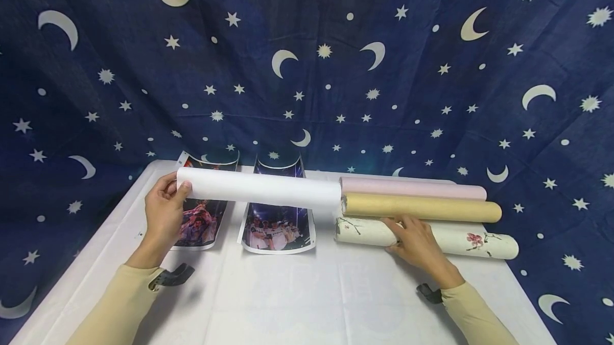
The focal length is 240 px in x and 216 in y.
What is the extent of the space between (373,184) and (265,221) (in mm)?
314

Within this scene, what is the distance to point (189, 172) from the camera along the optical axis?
0.463 meters

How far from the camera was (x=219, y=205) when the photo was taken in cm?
61.1

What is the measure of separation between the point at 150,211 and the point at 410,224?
52.5cm

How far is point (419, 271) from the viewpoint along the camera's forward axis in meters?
0.537

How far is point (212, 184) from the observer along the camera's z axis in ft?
1.603

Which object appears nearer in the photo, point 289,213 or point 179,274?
point 179,274

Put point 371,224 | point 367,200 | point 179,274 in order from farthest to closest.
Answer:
point 367,200, point 371,224, point 179,274

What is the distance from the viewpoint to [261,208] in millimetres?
634

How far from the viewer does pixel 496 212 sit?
641mm

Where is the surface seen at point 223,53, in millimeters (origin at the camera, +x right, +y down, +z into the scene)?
(-186, -295, 531)

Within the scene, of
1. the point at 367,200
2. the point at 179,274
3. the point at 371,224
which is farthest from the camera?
the point at 367,200

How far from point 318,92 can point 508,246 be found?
2.047ft

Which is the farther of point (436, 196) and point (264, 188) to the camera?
point (436, 196)

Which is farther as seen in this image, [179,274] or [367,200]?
[367,200]

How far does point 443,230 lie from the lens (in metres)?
0.592

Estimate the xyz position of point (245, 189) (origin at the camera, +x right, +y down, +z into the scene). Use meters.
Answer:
(-0.139, 0.042, 0.535)

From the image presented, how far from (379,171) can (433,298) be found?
436mm

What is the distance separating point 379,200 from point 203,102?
53.5 cm

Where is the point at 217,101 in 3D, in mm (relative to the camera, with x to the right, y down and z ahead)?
(-231, -204, 616)

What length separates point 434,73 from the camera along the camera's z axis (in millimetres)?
589

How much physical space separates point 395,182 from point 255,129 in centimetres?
43.8

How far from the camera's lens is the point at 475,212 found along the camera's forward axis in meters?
0.627
